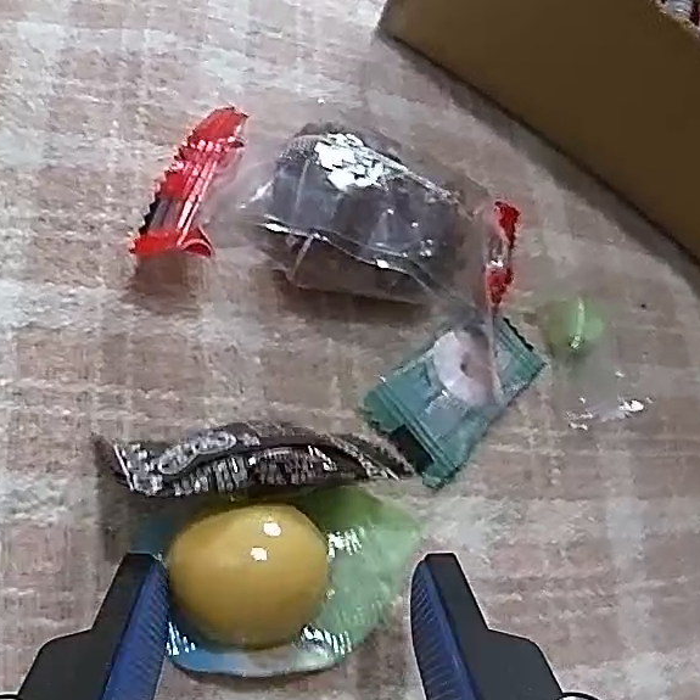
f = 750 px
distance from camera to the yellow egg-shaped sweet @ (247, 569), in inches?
4.6 in.
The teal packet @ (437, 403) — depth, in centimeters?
15.6 cm.
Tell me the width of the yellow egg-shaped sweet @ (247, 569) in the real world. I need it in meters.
0.026 m.
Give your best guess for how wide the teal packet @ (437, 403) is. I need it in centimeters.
2.2 cm.
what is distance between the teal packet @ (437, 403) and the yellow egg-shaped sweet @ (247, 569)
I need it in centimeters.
6.1 cm.
